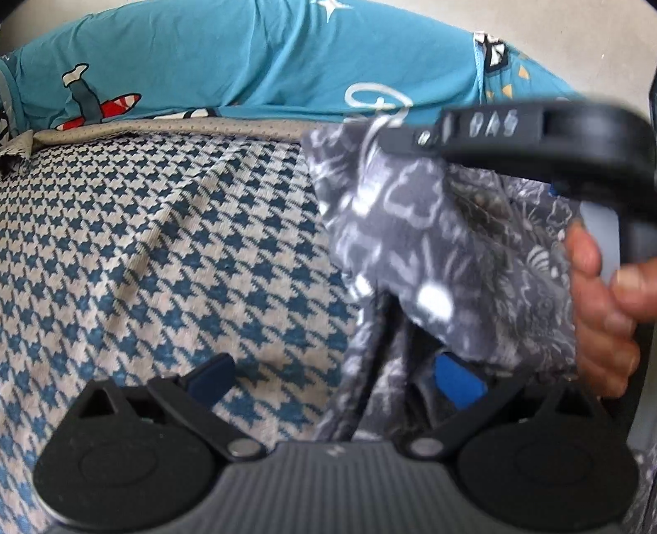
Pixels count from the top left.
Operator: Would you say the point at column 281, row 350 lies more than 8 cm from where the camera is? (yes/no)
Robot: yes
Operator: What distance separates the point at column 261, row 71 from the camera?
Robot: roughly 28.5 cm
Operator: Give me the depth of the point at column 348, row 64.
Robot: roughly 28.7 cm
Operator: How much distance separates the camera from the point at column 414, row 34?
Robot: roughly 26.7 cm
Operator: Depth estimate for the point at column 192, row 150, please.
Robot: roughly 26.3 cm
